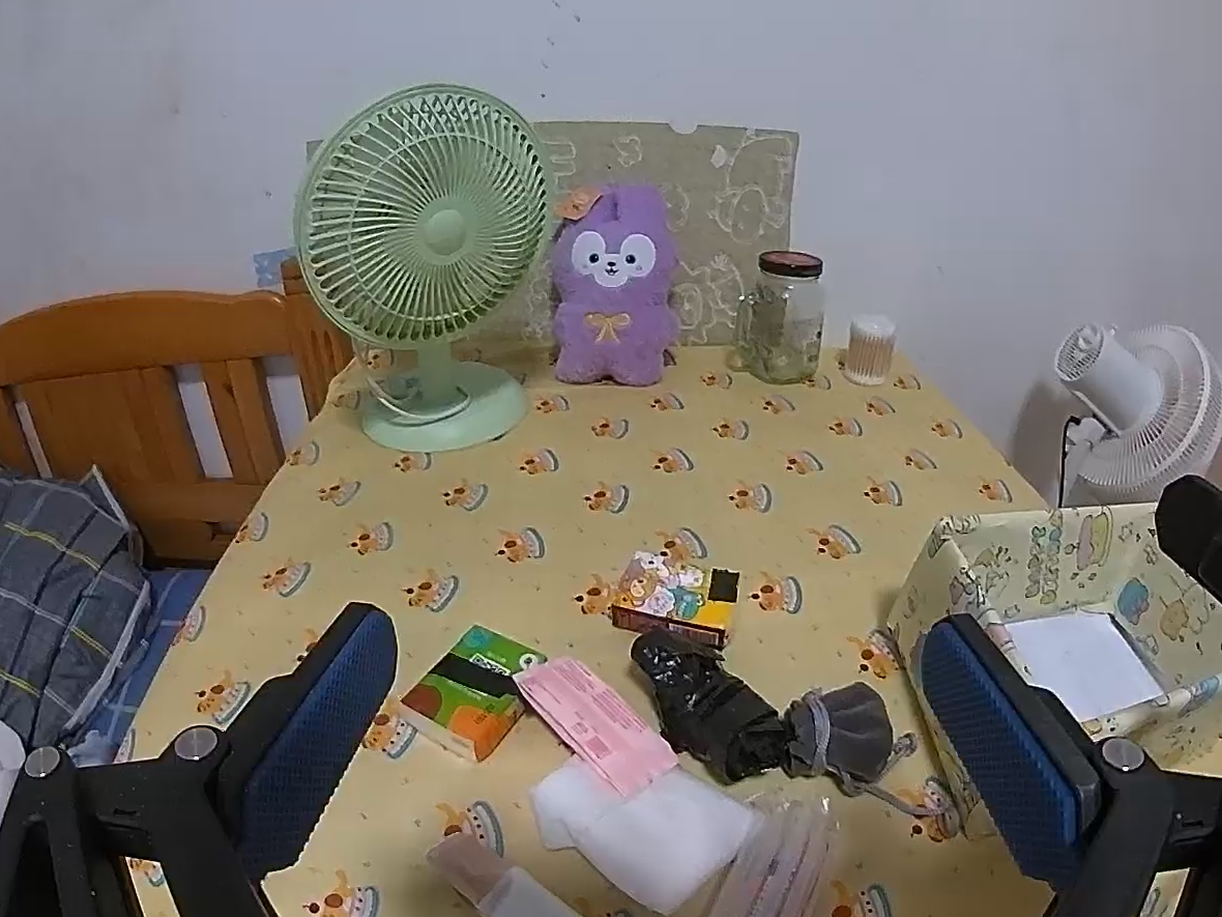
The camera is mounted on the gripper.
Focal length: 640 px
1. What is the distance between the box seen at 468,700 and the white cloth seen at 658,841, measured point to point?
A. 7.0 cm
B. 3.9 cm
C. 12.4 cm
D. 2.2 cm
C
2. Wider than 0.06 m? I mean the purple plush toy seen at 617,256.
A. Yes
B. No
A
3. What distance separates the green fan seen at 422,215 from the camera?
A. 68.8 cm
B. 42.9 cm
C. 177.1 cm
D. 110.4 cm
B
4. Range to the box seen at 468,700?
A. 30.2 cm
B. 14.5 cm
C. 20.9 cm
A
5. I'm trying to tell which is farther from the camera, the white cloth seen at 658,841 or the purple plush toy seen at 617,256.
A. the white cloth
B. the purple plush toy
B
